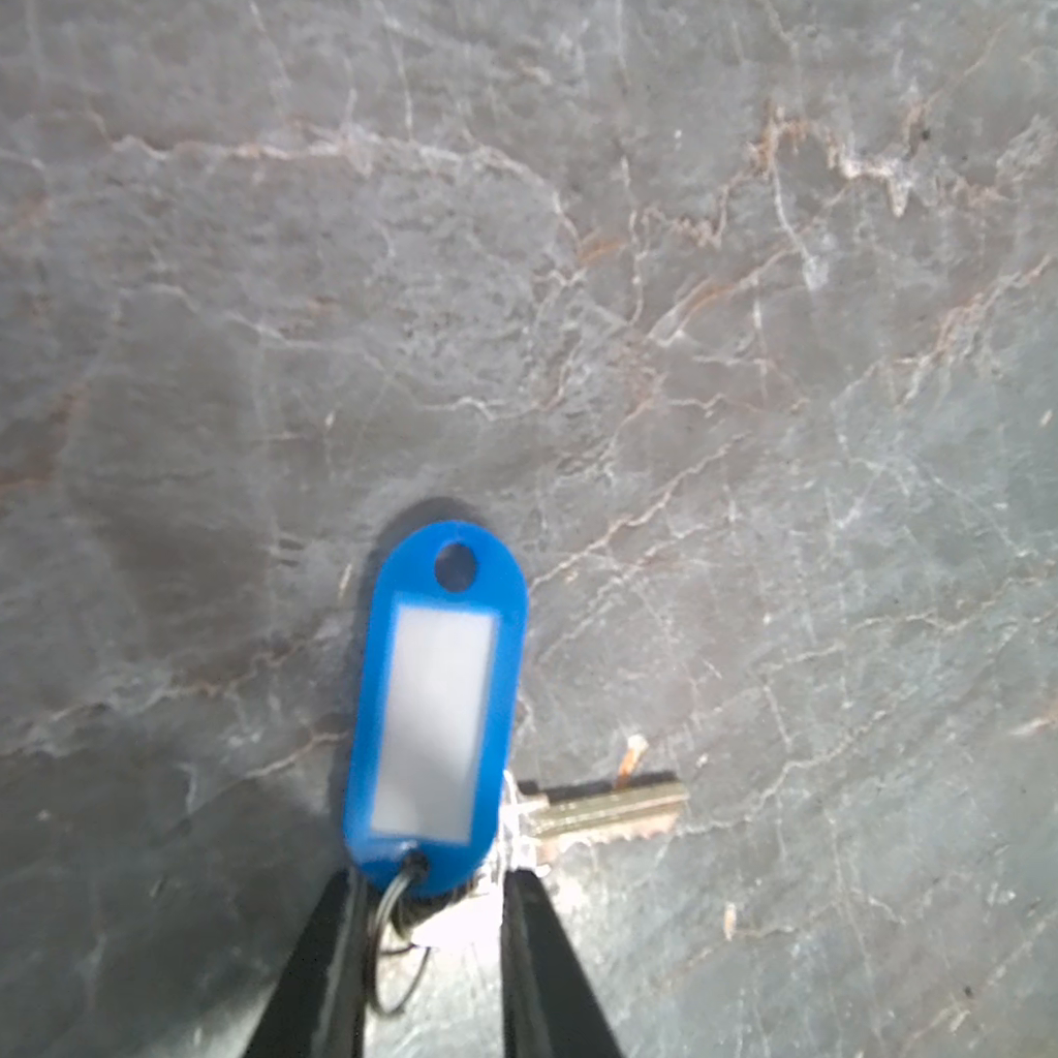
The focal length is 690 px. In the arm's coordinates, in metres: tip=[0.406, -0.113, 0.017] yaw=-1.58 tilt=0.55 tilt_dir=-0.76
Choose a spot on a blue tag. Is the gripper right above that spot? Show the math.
Blue tag: pixel (437, 714)
Spot straight below the gripper: (415, 910)
Error right in the picture ≈ 0.004 m
Error up in the picture ≈ 0.026 m
Picture right, in the arm's axes = (cos(yaw), sin(yaw)) = (cos(-1.58), sin(-1.58)) = (-0.009, -1.000)
Picture up, in the arm's axes = (-sin(yaw), cos(yaw)) = (1.000, -0.009)
Move = error right · picture right + error up · picture up = 0.004 · (-0.009, -1.000) + 0.026 · (1.000, -0.009) = (0.026, -0.004) m
Goal = tip + move = (0.406, -0.113) + (0.026, -0.004) = (0.432, -0.117) m
Length of the move = √(0.026² + (-0.004)²) = 0.026 m
Lined up (within 0.02 m)? 0.026 ≥ 0.02, so no
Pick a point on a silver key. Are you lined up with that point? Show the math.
Silver key: pixel (604, 812)
Spot straight below the gripper: (415, 910)
Error right in the picture ≈ 0.036 m
Error up in the picture ≈ 0.004 m
Picture right, in the arm's axes = (cos(yaw), sin(yaw)) = (cos(-1.58), sin(-1.58)) = (-0.009, -1.000)
Picture up, in the arm's axes = (-sin(yaw), cos(yaw)) = (1.000, -0.009)
Move = error right · picture right + error up · picture up = 0.036 · (-0.009, -1.000) + 0.004 · (1.000, -0.009) = (0.004, -0.036) m
Goal = tip + move = (0.406, -0.113) + (0.004, -0.036) = (0.410, -0.149) m
Length of the move = √(0.004² + (-0.036)²) = 0.036 m
Lined up (within 0.02 m)? 0.036 ≥ 0.02, so no
